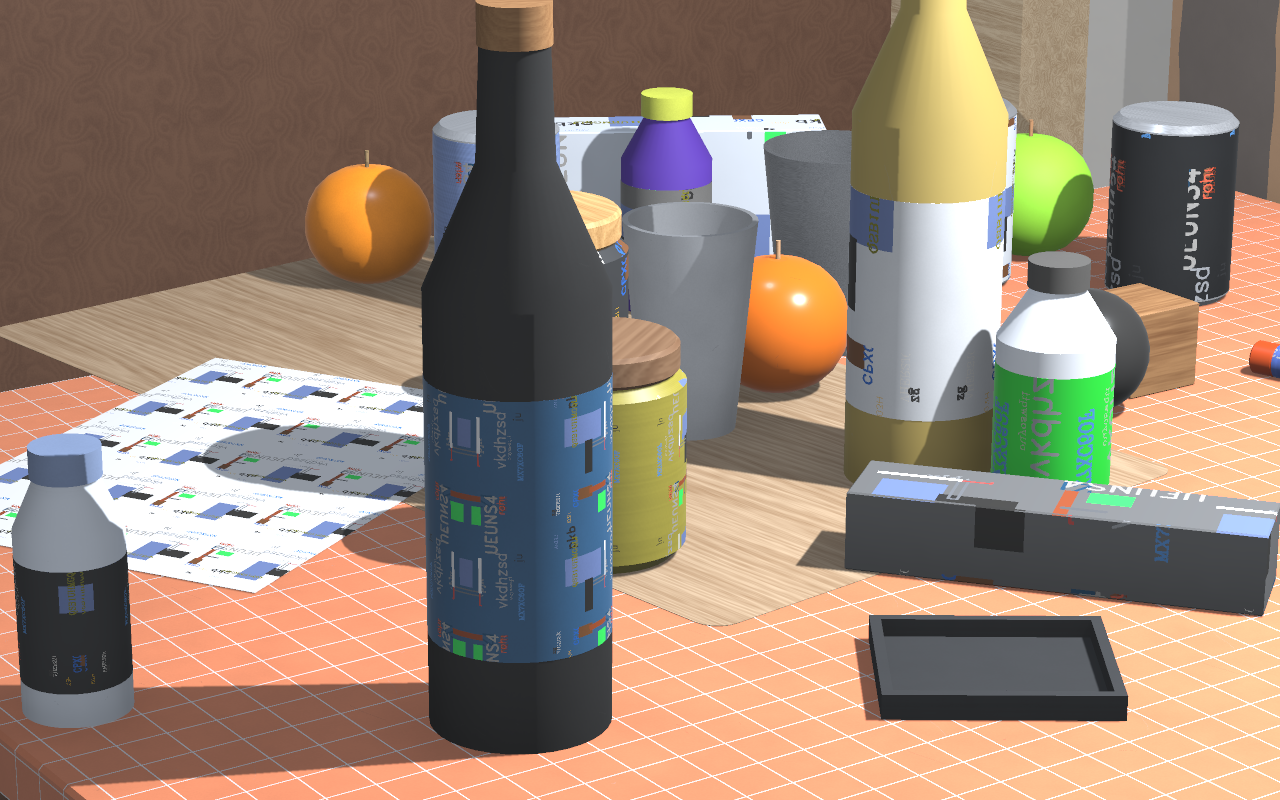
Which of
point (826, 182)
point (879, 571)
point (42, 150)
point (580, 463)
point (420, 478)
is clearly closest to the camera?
point (580, 463)

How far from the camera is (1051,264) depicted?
1.55 metres

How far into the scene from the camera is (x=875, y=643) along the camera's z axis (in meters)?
1.40

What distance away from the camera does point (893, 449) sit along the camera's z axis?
1601 mm

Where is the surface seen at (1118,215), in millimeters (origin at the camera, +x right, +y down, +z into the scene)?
(283, -109, 1923)

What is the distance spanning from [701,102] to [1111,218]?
543 mm

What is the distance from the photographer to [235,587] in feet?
4.88

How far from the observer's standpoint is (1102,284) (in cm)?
197.0

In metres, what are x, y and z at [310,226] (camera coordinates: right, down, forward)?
(-0.197, -0.104, 1.943)

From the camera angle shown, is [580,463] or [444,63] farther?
[444,63]

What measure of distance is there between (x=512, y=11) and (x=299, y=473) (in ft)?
1.48

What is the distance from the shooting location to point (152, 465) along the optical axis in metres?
1.65

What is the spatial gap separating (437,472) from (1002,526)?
311 mm

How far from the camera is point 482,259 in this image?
126.1 centimetres

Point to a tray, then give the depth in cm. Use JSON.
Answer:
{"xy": [995, 668], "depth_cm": 139.3}

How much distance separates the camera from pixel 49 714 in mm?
1338

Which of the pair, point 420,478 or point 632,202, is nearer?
point 420,478

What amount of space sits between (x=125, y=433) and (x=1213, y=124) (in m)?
0.66
